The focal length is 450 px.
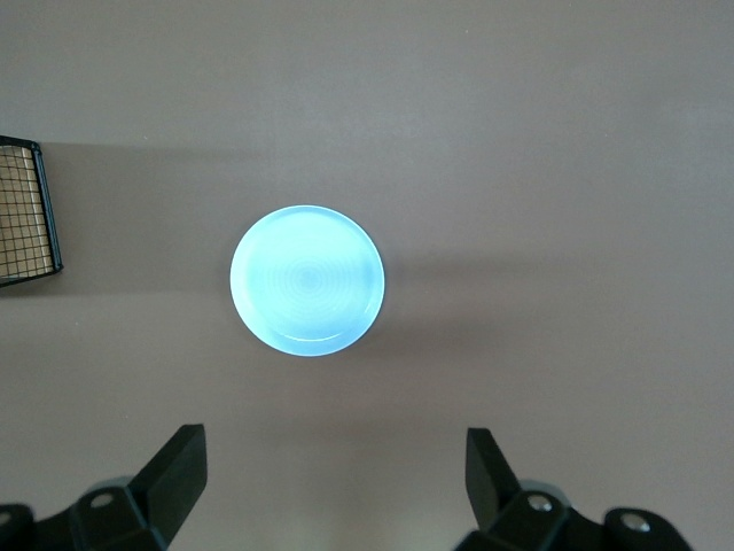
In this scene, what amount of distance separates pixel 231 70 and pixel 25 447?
22.34 inches

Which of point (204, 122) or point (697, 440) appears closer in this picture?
point (204, 122)

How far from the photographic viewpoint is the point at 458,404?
57.7 cm

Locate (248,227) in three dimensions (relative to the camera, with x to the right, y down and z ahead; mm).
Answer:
(-148, -60, 540)

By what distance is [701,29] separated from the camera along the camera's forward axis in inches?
19.26

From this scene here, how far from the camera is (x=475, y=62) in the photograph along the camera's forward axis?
49.9cm

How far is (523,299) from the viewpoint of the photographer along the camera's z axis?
54.9 centimetres

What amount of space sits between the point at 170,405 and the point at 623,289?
1.966ft

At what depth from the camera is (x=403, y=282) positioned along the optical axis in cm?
54.9

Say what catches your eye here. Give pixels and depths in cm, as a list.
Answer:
- plate [307, 279]: 54.8 cm

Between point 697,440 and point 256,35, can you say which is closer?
point 256,35

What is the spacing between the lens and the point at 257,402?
0.581 metres

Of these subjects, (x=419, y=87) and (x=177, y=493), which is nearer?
(x=177, y=493)

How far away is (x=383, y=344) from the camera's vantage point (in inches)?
22.21

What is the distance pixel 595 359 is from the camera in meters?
0.563

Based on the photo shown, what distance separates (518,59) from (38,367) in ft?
2.328

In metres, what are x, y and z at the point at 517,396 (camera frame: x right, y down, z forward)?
(0.192, 0.155, 0.574)

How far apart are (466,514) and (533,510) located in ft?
1.915
